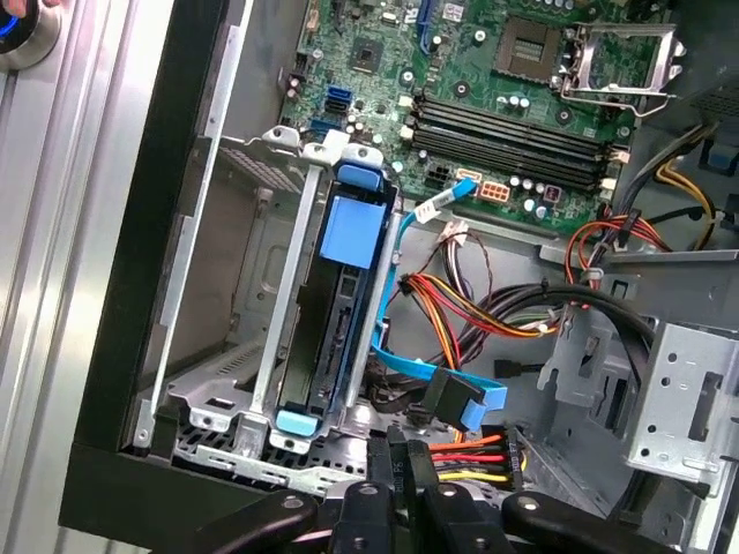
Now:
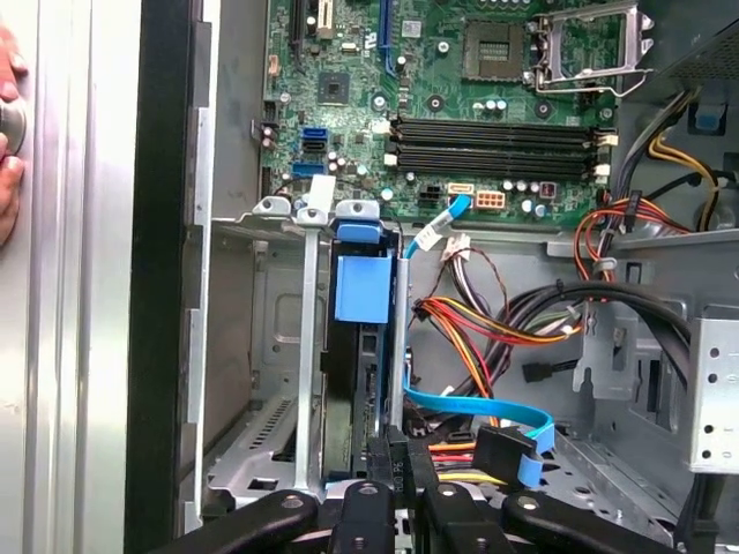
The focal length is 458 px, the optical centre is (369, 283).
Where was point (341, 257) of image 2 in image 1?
[337, 197]
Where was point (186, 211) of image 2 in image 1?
[198, 121]
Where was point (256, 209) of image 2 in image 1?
[266, 135]
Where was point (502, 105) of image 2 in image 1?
[525, 104]
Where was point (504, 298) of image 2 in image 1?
[488, 287]
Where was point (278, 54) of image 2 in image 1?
[320, 11]
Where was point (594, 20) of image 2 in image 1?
[630, 38]
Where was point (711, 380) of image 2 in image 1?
[664, 383]
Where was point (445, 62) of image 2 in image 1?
[478, 51]
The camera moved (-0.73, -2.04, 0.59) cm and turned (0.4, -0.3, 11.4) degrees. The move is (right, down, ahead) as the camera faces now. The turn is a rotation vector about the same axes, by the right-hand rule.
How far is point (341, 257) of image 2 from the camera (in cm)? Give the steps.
Match in image 1: (337, 197)
Lens distortion: small
With the camera's turn undone = (337, 197) rotated by (-0.4, 0.3, -11.4) degrees = (323, 208)
Parallax in y = 208 − 257 = -49 px
Pixels from centre = 208 − 283 = -75 px
Depth = (focal length × move down − pixels from centre × move ahead) ÷ parallax = (458 × (-2.04) − (-75) × 0.59) ÷ (-49) = (-934.32 − (-44.25)) ÷ (-49) = -890.07 ÷ (-49) = 18.2 cm
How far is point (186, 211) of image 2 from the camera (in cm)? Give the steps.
Match in image 1: (198, 121)
Lens distortion: small
With the camera's turn undone = (198, 121) rotated by (-0.4, 0.3, -11.4) degrees = (173, 161)
Parallax in y = 161 − 211 = -50 px
Pixels from centre = 161 − 283 = -122 px
Depth = (focal length × move down − pixels from centre × move ahead) ÷ parallax = (458 × (-2.04) − (-122) × 0.59) ÷ (-50) = (-934.32 − (-71.98)) ÷ (-50) = -862.34 ÷ (-50) = 17.2 cm
